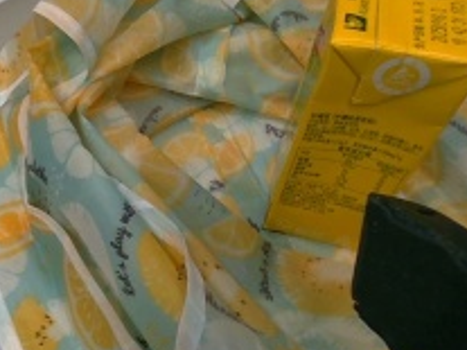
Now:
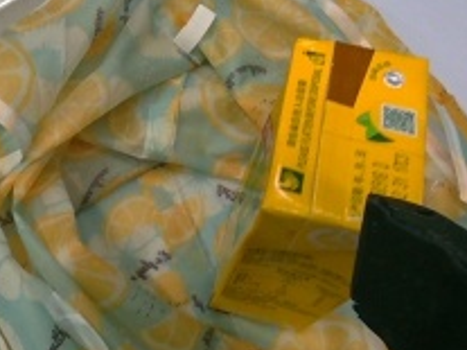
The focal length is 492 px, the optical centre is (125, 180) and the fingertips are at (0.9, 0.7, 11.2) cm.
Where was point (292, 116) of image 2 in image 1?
out of view
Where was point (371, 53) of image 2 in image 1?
out of view
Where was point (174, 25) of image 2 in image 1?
out of view
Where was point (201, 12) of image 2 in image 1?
out of view
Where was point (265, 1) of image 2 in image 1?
out of view
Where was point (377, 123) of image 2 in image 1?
out of view
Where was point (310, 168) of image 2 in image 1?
[371, 14]
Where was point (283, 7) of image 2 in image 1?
out of view
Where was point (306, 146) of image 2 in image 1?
[366, 0]
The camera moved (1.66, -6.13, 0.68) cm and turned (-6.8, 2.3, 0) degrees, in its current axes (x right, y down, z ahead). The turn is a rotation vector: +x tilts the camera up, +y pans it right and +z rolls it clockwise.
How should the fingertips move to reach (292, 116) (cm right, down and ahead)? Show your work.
Same point in image 1: out of view, so can't triangulate
Estimated depth ≈ 13.8 cm
Right of the camera = (x − centre x) × depth / focal length = (292 − 125) × 13.8 / 492 = 4.7 cm
Down from the camera = (y − centre y) × depth / focal length = (116 − 180) × 13.8 / 492 = -1.8 cm
Offset = (right, down, depth) − fingertips = (4.7, -1.8, 13.8) − (0.9, 0.7, 11.2) = (3.8, -2.5, 2.6) cm
Between the fingers? no
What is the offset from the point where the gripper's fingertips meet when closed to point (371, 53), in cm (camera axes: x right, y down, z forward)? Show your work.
Same point in image 1: out of view, so can't triangulate
Estimated depth ≈ 14.8 cm
Right of the camera = (x − centre x) × depth / focal length = (371 − 125) × 14.8 / 492 = 7.4 cm
Down from the camera = (y − centre y) × depth / focal length = (53 − 180) × 14.8 / 492 = -3.8 cm
Offset = (right, down, depth) − fingertips = (7.4, -3.8, 14.8) − (0.9, 0.7, 11.2) = (6.5, -4.5, 3.6) cm
Between the fingers? no
